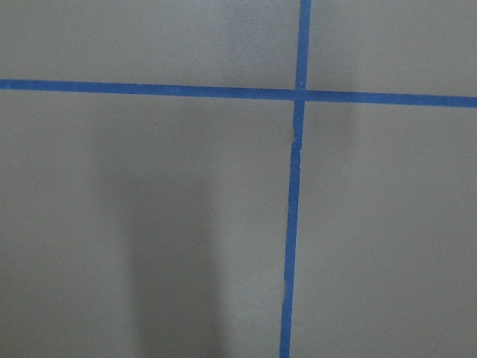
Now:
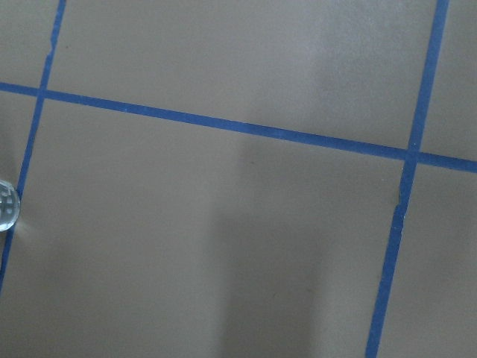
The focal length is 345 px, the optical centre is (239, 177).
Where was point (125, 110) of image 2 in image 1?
[8, 87]
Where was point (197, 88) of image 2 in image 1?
[83, 54]
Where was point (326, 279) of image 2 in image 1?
[241, 221]
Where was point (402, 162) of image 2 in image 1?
[292, 101]
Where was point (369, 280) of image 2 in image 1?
[278, 214]
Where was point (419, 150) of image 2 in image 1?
[306, 88]
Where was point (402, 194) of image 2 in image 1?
[296, 131]
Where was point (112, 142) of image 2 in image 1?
[0, 123]
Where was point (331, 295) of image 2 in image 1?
[248, 234]
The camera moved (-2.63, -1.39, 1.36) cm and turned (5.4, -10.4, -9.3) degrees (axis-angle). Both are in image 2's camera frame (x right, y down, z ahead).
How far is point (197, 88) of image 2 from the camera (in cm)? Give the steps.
Same point in image 1: (83, 54)
Lens distortion: small
Without the rotation = (83, 54) rotated by (-5.4, 10.4, 9.3) degrees = (174, 79)
Parallax in x = 174 - 197 = -23 px
Pixels from centre = 174 - 239 = -65 px
Depth = (focal length × move right - pixels from centre × move ahead) / parallax = (345 × (-2.63) - (-65) × 1.36) / (-23) = (-907.35 - (-88.4)) / (-23) = -818.95 / (-23) = 35.6 cm
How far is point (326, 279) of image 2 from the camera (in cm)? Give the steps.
Same point in image 1: (241, 221)
Lens distortion: small
Without the rotation = (241, 221) rotated by (-5.4, 10.4, 9.3) degrees = (295, 260)
Parallax in x = 295 - 326 = -31 px
Pixels from centre = 295 - 239 = 56 px
Depth = (focal length × move right - pixels from centre × move ahead) / parallax = (345 × (-2.63) - 56 × 1.36) / (-31) = (-907.35 - 76.16) / (-31) = -983.51 / (-31) = 31.7 cm
